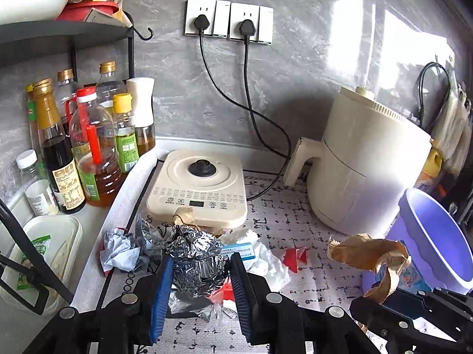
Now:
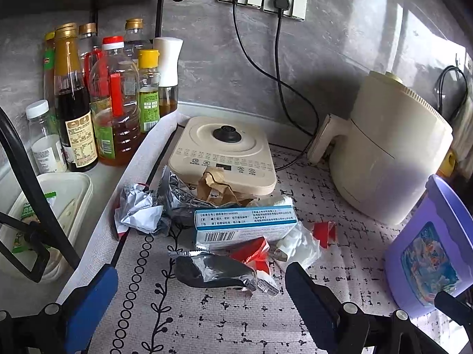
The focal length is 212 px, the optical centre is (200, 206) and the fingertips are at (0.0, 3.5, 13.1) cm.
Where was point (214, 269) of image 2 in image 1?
[184, 301]
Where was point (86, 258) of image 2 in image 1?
[79, 294]
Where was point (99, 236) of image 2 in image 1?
[89, 274]
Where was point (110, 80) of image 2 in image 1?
[86, 131]
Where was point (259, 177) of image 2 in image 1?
[230, 211]
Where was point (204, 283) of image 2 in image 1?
[174, 314]
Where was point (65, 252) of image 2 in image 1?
[60, 291]
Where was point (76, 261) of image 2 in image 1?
[70, 297]
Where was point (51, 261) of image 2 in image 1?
[50, 297]
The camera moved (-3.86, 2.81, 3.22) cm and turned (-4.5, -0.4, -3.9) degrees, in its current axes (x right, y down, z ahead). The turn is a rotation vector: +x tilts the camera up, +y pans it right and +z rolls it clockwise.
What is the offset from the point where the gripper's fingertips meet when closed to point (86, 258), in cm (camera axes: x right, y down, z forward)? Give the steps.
Same point in image 1: (79, 294)
Lens distortion: too large to triangulate
Depth ≈ 18.9 cm
Right of the camera ≈ -11.5 cm
Down from the camera ≈ 5.3 cm
Offset = (right, down, depth) - fingertips = (-11.5, 5.3, 18.9) - (0.0, 3.5, 13.1) = (-11.5, 1.8, 5.8) cm
Between the fingers? no
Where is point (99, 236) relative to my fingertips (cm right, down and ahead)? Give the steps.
Same point in image 1: (89, 274)
Lens distortion: too large to triangulate
Depth ≈ 21.8 cm
Right of the camera ≈ -11.3 cm
Down from the camera ≈ 3.3 cm
Offset = (right, down, depth) - fingertips = (-11.3, 3.3, 21.8) - (0.0, 3.5, 13.1) = (-11.3, -0.2, 8.7) cm
Between the fingers? no
